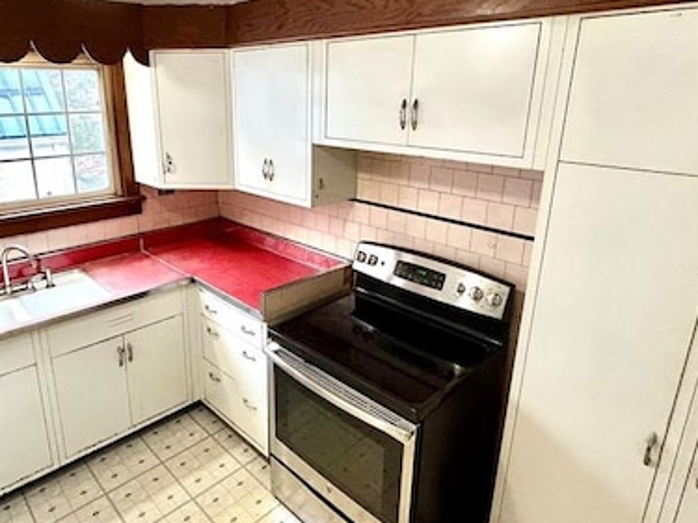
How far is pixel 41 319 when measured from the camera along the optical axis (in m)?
1.96

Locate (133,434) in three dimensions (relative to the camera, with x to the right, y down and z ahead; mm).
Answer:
(-1172, 919, 2555)

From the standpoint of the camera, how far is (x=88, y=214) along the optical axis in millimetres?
2493

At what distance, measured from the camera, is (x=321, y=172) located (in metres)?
2.15

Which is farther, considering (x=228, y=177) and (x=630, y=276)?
(x=228, y=177)

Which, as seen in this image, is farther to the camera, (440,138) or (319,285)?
(319,285)

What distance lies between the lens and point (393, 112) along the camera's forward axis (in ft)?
5.81

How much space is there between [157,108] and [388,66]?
124cm

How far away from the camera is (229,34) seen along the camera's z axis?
224 centimetres

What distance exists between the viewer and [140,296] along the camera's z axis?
90.5 inches

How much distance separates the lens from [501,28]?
4.82ft

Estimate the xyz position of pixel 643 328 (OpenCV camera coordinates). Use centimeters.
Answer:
(75, 16, 143)

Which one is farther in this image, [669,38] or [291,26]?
[291,26]

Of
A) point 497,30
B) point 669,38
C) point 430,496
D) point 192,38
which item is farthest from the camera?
point 192,38

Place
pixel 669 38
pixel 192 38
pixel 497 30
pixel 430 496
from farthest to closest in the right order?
pixel 192 38 > pixel 430 496 > pixel 497 30 > pixel 669 38

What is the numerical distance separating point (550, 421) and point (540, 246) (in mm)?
557

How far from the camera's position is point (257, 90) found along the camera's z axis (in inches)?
86.6

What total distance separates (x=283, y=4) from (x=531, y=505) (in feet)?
6.82

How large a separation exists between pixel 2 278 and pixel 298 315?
1.50m

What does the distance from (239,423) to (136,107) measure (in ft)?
5.73

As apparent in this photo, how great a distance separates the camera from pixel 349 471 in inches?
76.3

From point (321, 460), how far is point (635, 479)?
104cm

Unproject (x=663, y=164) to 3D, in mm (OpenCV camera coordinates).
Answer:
(733, -240, 1293)
